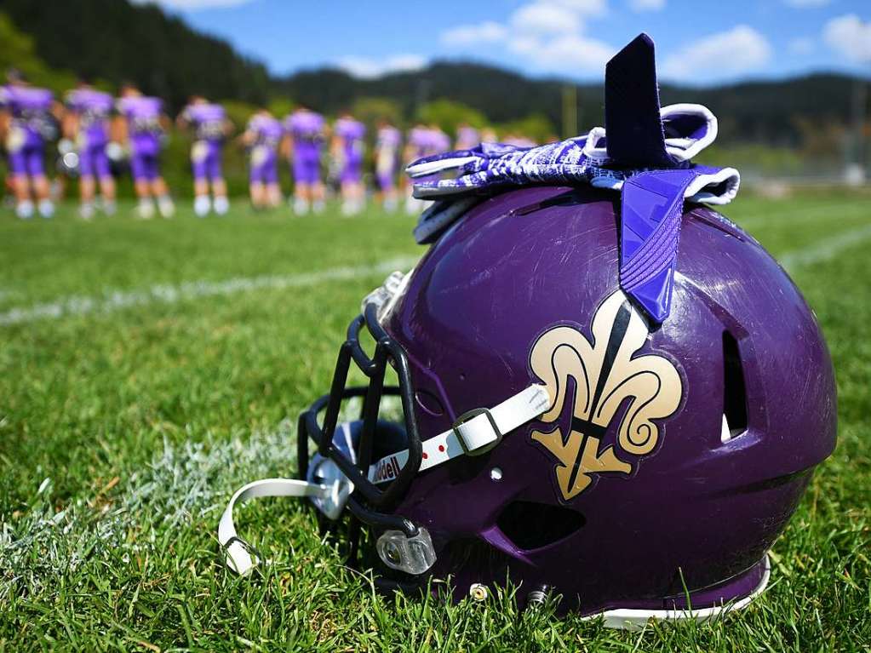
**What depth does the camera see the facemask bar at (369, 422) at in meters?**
0.661 m

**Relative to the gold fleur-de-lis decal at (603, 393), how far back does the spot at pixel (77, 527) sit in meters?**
0.143 m

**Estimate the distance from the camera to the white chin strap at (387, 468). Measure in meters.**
0.676 m

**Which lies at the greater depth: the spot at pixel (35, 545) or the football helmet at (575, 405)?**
The spot at pixel (35, 545)

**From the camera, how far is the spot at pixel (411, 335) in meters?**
0.663 m

